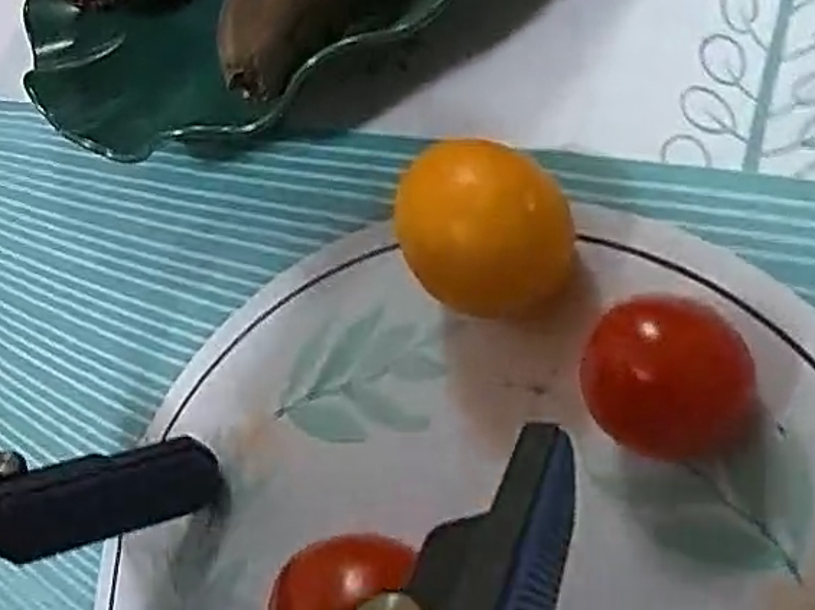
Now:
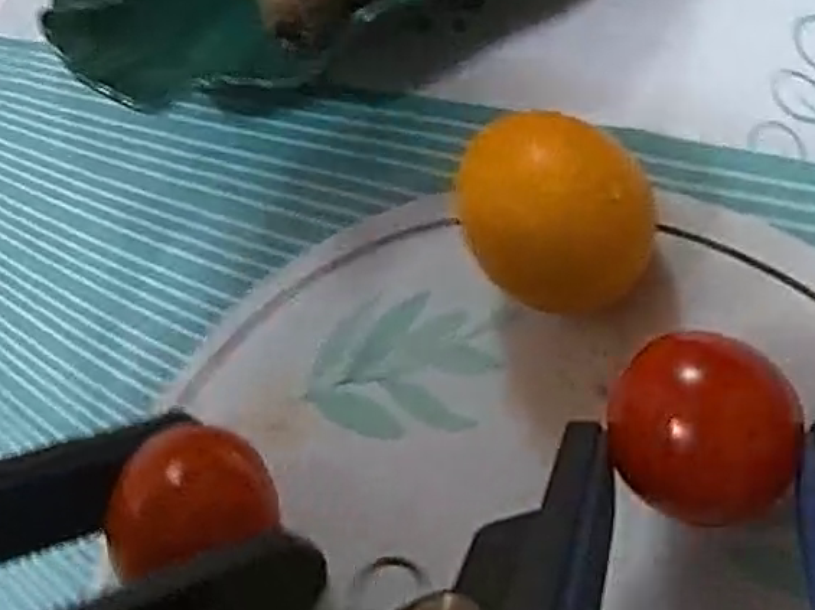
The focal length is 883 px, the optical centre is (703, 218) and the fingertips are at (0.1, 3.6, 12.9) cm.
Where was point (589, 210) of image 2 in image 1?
[511, 223]
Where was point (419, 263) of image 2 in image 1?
[373, 283]
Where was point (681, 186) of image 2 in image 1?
[598, 199]
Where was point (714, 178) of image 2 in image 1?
[629, 189]
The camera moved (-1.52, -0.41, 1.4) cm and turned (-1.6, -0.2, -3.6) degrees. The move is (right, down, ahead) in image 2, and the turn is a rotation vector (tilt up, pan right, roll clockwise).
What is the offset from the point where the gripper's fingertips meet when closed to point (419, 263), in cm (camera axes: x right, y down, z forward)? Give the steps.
Same point in image 1: (373, 283)
Lens distortion: too large to triangulate
Depth ≈ 16.6 cm
Right of the camera ≈ -5.6 cm
Down from the camera ≈ 0.9 cm
From the fingertips = (right, down, depth) − fingertips = (-5.6, 0.9, 16.6) − (0.1, 3.6, 12.9) = (-5.7, -2.7, 3.7) cm
Is that point where the fingertips would close? no
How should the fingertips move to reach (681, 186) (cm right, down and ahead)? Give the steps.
Same point in image 1: (598, 199)
Lens distortion: small
With the camera's turn undone = (598, 199) rotated by (1.6, 0.2, 3.6) degrees = (603, 168)
Disparity in x = 603 − 681 = -78 px
Pixels from centre = 603 − 703 = -100 px
Depth = (focal length × move right − pixels from centre × move ahead) / disparity = (883 × (-1.52) − (-100) × 1.4) / (-78) = (-1342.16 − (-140)) / (-78) = -1202.16 / (-78) = 15.4 cm
Right of the camera = (x − centre x) × depth / focal length = (681 − 703) × 15.4 / 883 = -0.4 cm
Down from the camera = (y − centre y) × depth / focal length = (186 − 218) × 15.4 / 883 = -0.6 cm
From the fingertips = (right, down, depth) − fingertips = (-0.4, -0.6, 15.4) − (0.1, 3.6, 12.9) = (-0.5, -4.2, 2.5) cm
Is that point where the fingertips would close? no
